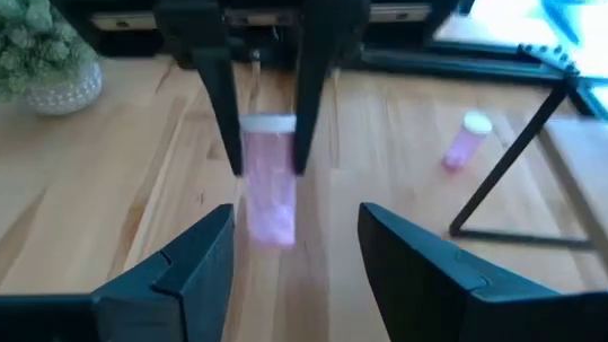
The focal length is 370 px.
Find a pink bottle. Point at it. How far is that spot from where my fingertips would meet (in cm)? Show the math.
Where the fingertips would meet: pixel (304, 218), depth ≈ 10.9 cm
Pink bottle: pixel (269, 128), depth ≈ 16.2 cm
Forward = object depth − fingertip depth = 16.2 − 10.9 = 5.3 cm
Right of the fingertips ≈ -1.1 cm
Down from the fingertips ≈ -3.1 cm
Straight-line distance = √(forward² + right² + down²) = √(5.3² + (-1.1)² + (-3.1)²) = 6.2 cm
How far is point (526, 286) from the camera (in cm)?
6.0
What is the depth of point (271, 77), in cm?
49.1
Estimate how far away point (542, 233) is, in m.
0.35
